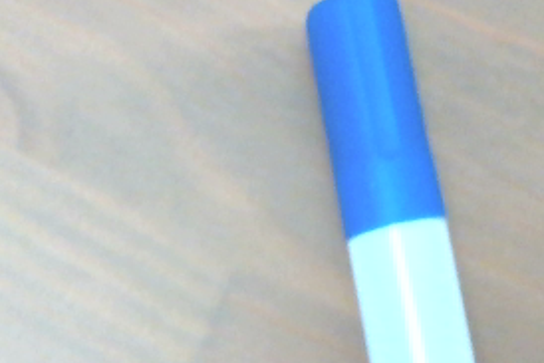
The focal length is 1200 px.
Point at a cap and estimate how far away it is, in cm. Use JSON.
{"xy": [374, 114], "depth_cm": 17.5}
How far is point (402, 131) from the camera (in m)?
0.174
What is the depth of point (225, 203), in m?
0.186
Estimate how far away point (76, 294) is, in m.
0.182
